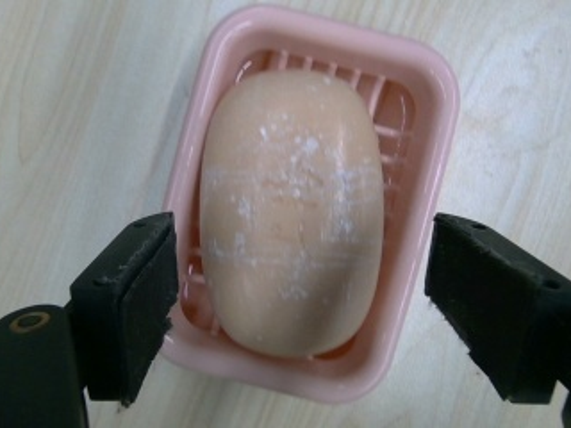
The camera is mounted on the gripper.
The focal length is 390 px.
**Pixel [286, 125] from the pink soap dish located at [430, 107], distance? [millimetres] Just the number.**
49

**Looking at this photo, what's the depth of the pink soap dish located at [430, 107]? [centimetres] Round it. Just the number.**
13

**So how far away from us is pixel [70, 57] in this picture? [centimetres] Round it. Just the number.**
15

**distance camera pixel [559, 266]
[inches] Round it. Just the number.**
6

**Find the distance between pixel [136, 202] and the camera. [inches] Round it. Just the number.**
6

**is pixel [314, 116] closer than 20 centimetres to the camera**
Yes.

